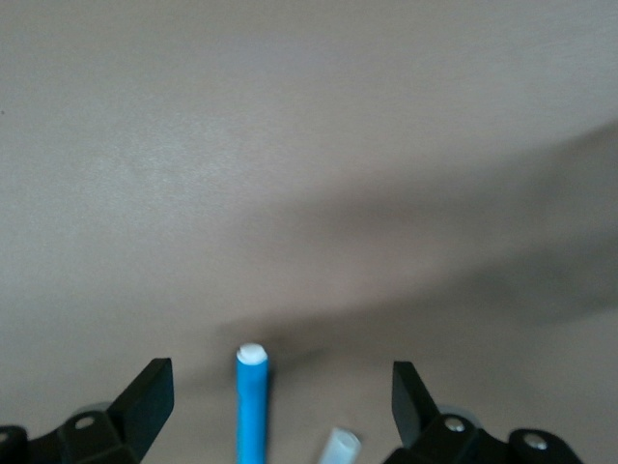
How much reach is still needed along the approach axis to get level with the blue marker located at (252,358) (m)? It's 0.030 m.
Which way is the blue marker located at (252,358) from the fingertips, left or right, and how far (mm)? About 20 mm to the left, I think.
